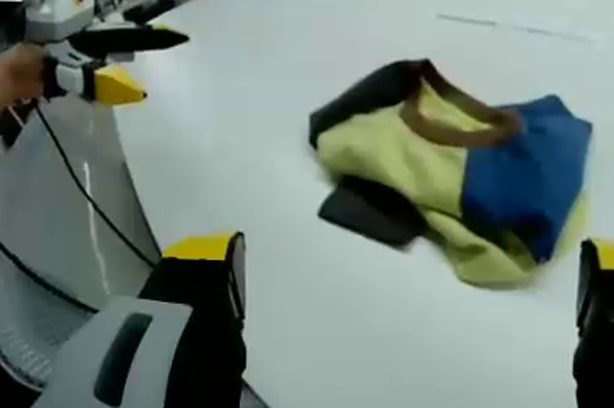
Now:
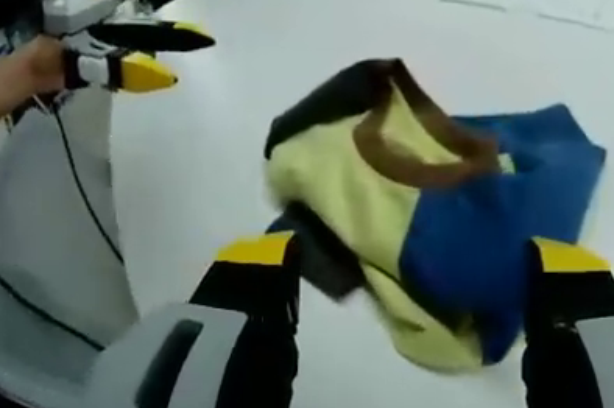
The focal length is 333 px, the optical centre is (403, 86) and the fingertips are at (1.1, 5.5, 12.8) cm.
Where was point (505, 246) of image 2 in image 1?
[538, 181]
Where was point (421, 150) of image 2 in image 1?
[458, 122]
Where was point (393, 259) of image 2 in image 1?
[454, 200]
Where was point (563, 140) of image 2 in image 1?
[559, 115]
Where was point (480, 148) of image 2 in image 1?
[505, 117]
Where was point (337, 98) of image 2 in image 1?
[373, 93]
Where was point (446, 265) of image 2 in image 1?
[496, 200]
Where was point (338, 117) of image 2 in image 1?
[374, 108]
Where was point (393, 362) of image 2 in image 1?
[456, 286]
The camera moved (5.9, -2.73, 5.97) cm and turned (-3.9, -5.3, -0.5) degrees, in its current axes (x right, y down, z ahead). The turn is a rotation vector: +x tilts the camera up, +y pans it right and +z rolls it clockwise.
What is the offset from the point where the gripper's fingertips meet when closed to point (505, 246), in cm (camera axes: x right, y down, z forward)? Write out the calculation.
In image 1: (538, 181)
Lens distortion: too large to triangulate
Depth ~ 13.7 cm
Right of the camera ~ 4.7 cm
Down from the camera ~ 7.4 cm
From the fingertips = (right, down, depth) - fingertips = (4.7, 7.4, 13.7) - (1.1, 5.5, 12.8) = (3.6, 1.9, 0.9) cm
Between the fingers? no
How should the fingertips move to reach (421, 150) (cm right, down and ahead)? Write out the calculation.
In image 1: (458, 122)
Lens distortion: small
Without the rotation = (458, 122) rotated by (3.9, 5.3, 0.5) degrees = (490, 100)
Disparity in x = 490 - 421 = 69 px
Pixels from centre = 490 - 403 = 87 px
Depth = (focal length * move right - pixels from centre * move ahead) / disparity = (333 * 5.9 - 87 * 5.97) / 69 = (1964.7 - 519.39) / 69 = 1445.31 / 69 = 20.9 cm
Right of the camera = (x - centre x) * depth / focal length = (421 - 403) * 20.9 / 333 = 1.1 cm
Down from the camera = (y - centre y) * depth / focal length = (150 - 86) * 20.9 / 333 = 4.0 cm
From the fingertips = (right, down, depth) - fingertips = (1.1, 4.0, 20.9) - (1.1, 5.5, 12.8) = (0.0, -1.5, 8.1) cm
Between the fingers? no
